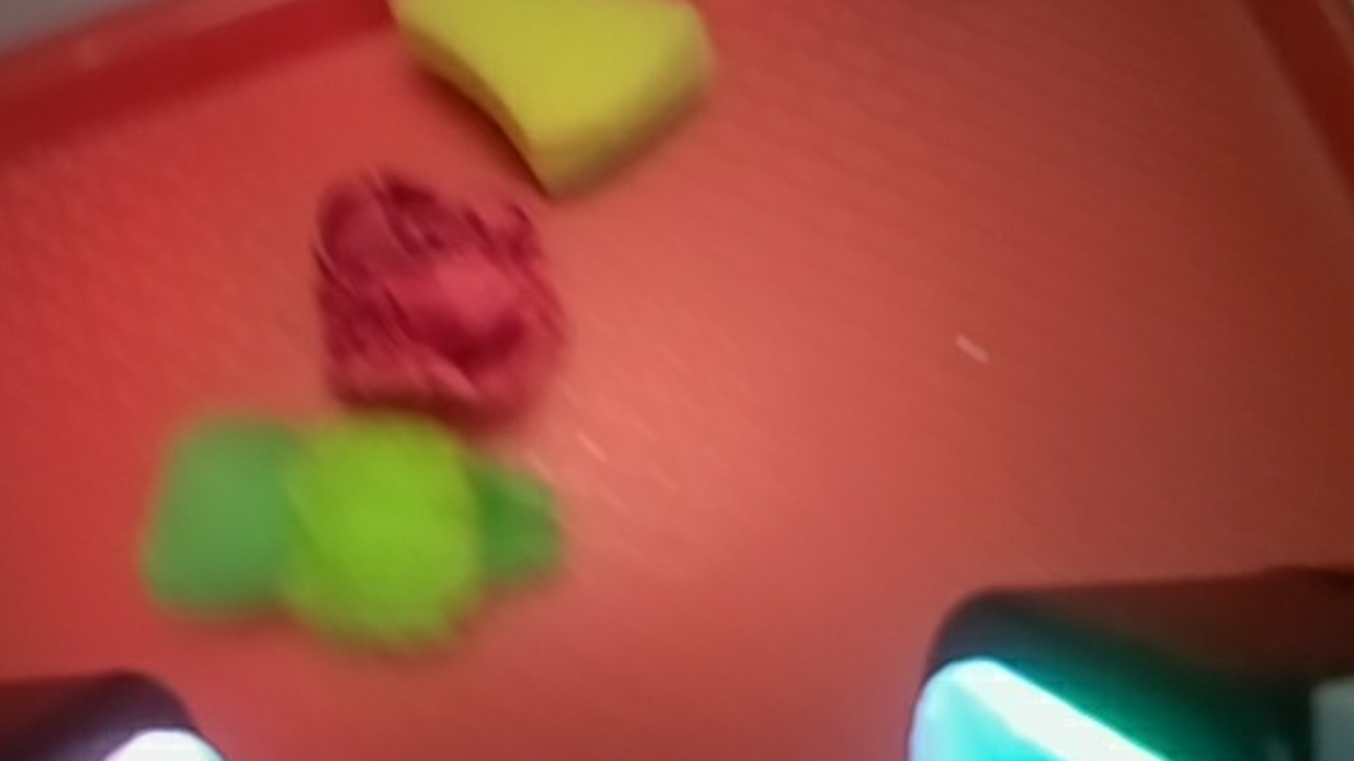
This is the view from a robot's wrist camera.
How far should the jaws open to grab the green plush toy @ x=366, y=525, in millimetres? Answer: 40 millimetres.
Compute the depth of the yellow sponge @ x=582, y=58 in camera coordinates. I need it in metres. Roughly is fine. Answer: 0.19 metres.
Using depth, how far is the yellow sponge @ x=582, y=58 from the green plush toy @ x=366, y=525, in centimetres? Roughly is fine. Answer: 10 centimetres.
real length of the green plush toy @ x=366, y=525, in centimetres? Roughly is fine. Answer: 8 centimetres.
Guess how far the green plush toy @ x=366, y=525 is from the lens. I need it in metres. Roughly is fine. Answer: 0.16 metres.
